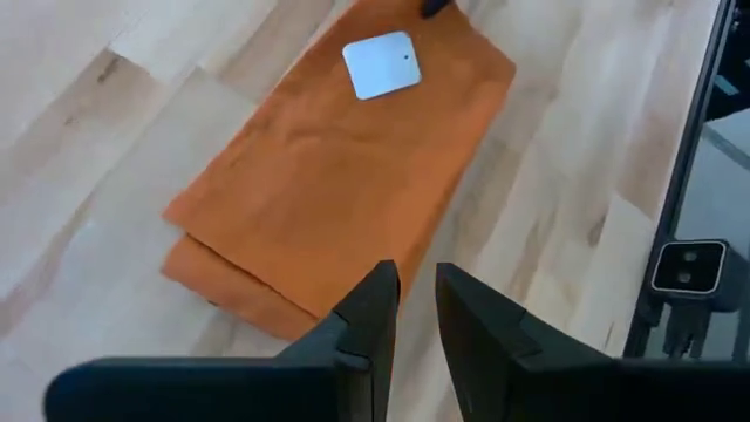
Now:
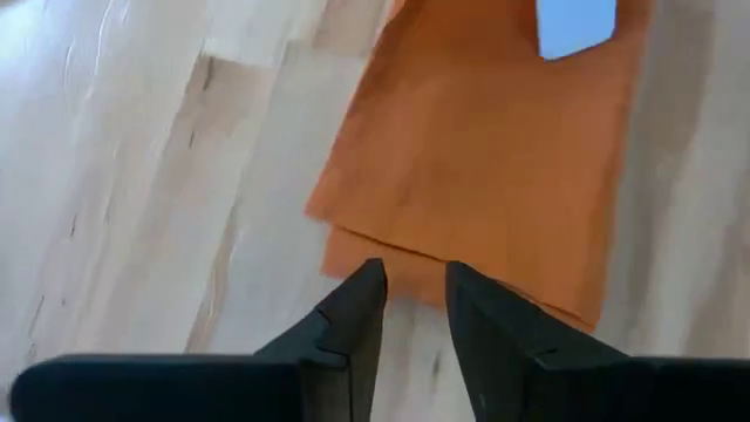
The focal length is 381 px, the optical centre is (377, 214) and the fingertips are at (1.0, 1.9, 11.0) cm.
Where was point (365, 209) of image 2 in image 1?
[218, 225]
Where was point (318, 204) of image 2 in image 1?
[177, 210]
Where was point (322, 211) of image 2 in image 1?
[179, 218]
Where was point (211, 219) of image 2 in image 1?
[63, 201]
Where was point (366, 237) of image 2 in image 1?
[211, 250]
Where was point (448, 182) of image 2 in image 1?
[294, 224]
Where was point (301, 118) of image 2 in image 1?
[186, 136]
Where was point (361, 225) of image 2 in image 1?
[209, 238]
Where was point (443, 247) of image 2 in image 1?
[272, 274]
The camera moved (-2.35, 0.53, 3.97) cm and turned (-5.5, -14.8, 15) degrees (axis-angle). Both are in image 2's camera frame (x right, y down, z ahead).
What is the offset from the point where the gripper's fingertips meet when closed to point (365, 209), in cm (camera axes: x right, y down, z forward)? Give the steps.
Same point in image 1: (218, 225)
Lens distortion: small
Corrected for the turn = (218, 225) rotated by (5.5, 14.8, -15) degrees = (327, 215)
Shift in x = 327 - 365 = -38 px
Pixels from centre = 327 - 377 = -50 px
Depth = (focal length × move right - pixels from centre × move ahead) / shift = (381 × (-2.35) - (-50) × 3.97) / (-38) = (-895.35 - (-198.5)) / (-38) = -696.85 / (-38) = 18.3 cm
Right of the camera = (x - centre x) × depth / focal length = (365 - 377) × 18.3 / 381 = -0.6 cm
Down from the camera = (y - centre y) × depth / focal length = (209 - 214) × 18.3 / 381 = -0.2 cm
From the fingertips = (right, down, depth) - fingertips = (-0.6, -0.2, 18.3) - (1.0, 1.9, 11.0) = (-1.6, -2.1, 7.3) cm
Would the fingertips close on that exact spot? no
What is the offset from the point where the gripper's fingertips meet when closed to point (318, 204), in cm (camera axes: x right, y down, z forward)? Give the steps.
Same point in image 1: (177, 210)
Lens distortion: small
Corrected for the turn = (177, 210) rotated by (5.5, 14.8, -15) degrees = (289, 211)
Shift in x = 289 - 318 = -29 px
Pixels from centre = 289 - 377 = -88 px
Depth = (focal length × move right - pixels from centre × move ahead) / shift = (381 × (-2.35) - (-88) × 3.97) / (-29) = (-895.35 - (-349.36)) / (-29) = -545.99 / (-29) = 18.8 cm
Right of the camera = (x - centre x) × depth / focal length = (318 - 377) × 18.8 / 381 = -2.9 cm
Down from the camera = (y - centre y) × depth / focal length = (204 - 214) × 18.8 / 381 = -0.5 cm
From the fingertips = (right, down, depth) - fingertips = (-2.9, -0.5, 18.8) - (1.0, 1.9, 11.0) = (-3.9, -2.4, 7.8) cm
Would the fingertips close on that exact spot? no
